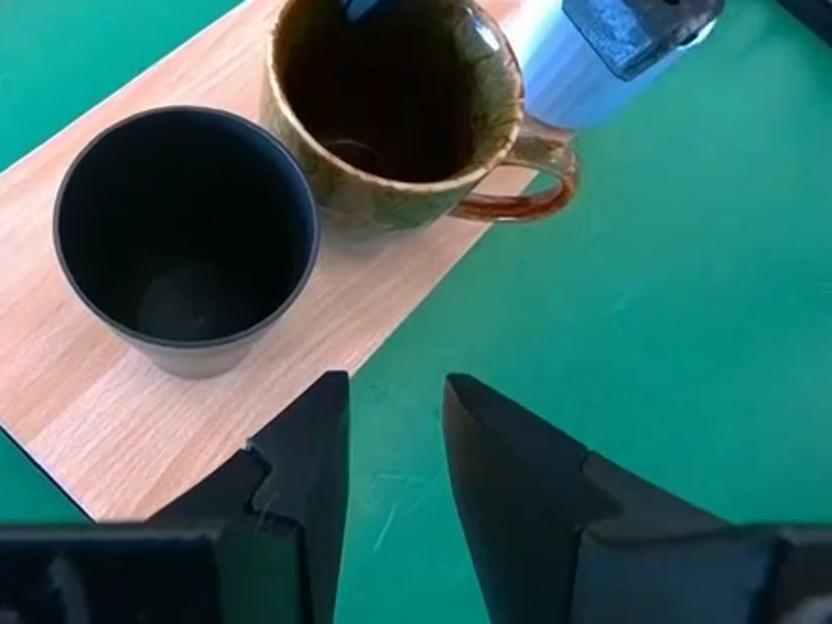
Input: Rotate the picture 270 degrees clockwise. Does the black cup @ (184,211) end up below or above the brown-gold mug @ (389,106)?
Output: Below
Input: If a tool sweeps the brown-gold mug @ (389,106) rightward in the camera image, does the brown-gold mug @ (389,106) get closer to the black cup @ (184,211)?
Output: No
